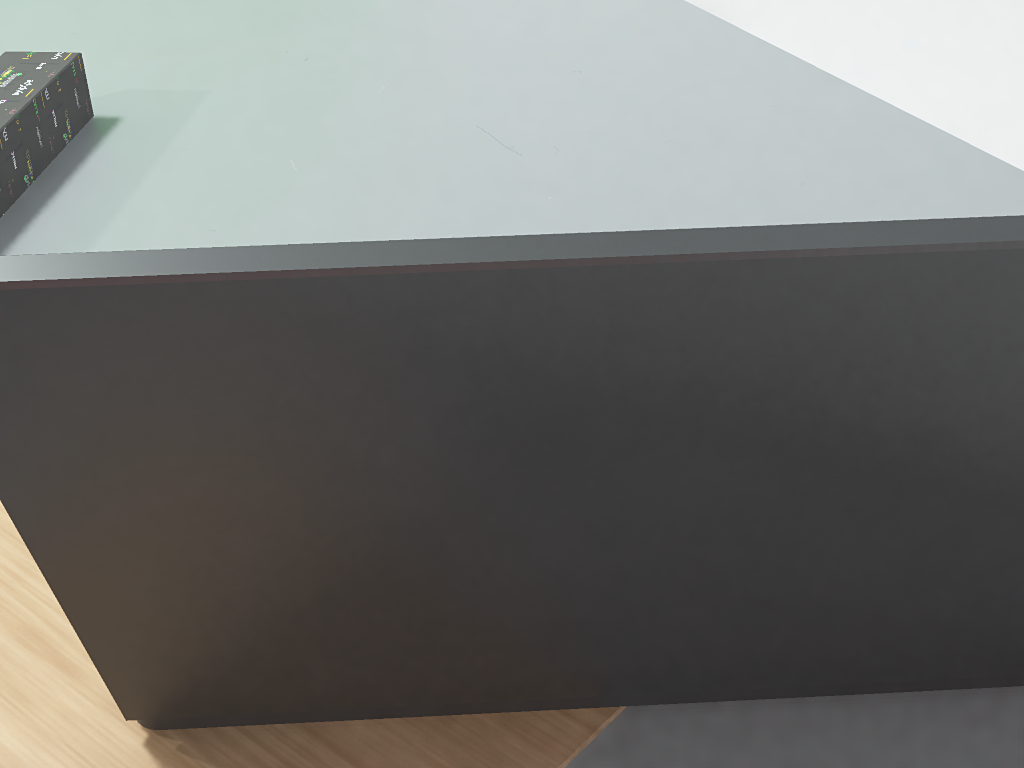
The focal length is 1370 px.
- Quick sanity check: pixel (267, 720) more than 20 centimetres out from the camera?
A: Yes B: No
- A
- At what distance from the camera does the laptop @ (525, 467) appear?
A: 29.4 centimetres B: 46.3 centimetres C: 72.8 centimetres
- A
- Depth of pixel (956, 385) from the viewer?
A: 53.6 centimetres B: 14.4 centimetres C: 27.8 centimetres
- C
